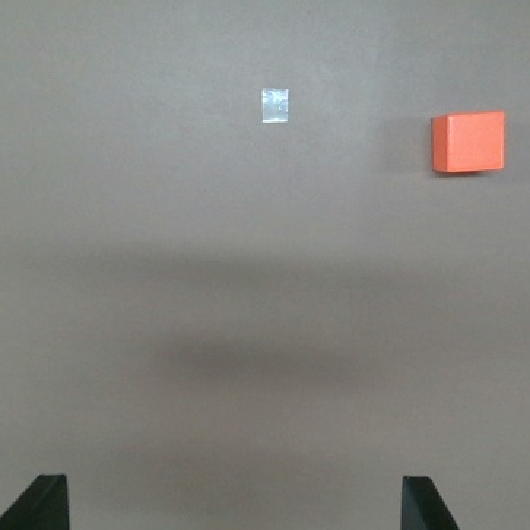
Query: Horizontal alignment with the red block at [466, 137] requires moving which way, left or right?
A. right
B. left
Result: A.
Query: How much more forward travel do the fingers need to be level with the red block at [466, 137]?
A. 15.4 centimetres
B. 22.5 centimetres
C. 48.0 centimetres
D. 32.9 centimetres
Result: D.
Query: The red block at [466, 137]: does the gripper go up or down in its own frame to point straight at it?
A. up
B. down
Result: A.
